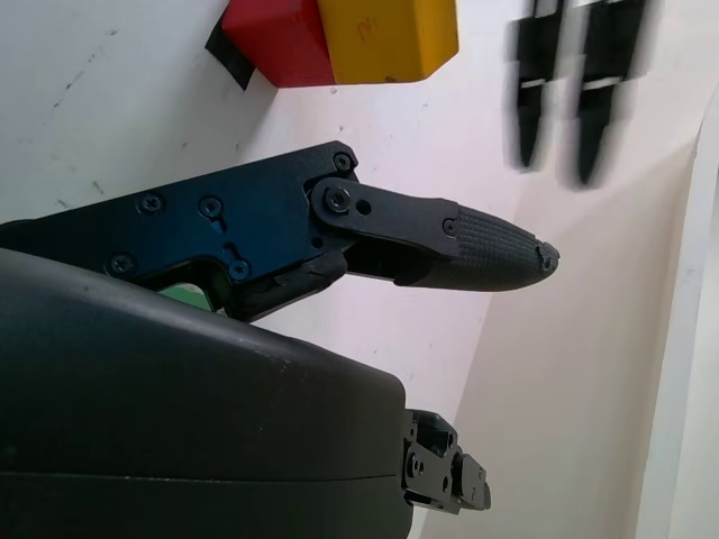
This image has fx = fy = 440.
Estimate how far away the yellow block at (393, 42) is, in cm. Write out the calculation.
Real size: about 5.7 cm
Opposite edges: (327, 42), (457, 42)
Size in pixels = 457 - 327 = 130 px
Distance = focal length * real size / size in pixels = 440 * 5.7 / 130 = 19.3 cm
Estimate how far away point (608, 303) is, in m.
0.72
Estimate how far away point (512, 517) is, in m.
0.68
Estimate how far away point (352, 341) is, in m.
0.36
